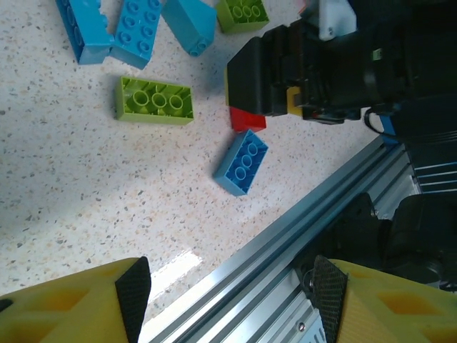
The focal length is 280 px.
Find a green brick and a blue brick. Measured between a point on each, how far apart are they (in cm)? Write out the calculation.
Green brick: pixel (143, 100), depth ≈ 23.4 cm
Blue brick: pixel (238, 168), depth ≈ 27.5 cm
Gap across the image ≈ 10.0 cm
Depth gap = 27.5 − 23.4 = 4.1 cm
Straight-line distance = √(gap across the image² + depth gap²) = √(10.0² + 4.1²) = 10.8 cm
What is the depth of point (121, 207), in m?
0.23
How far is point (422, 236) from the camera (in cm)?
27.1
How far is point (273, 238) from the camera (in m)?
0.32
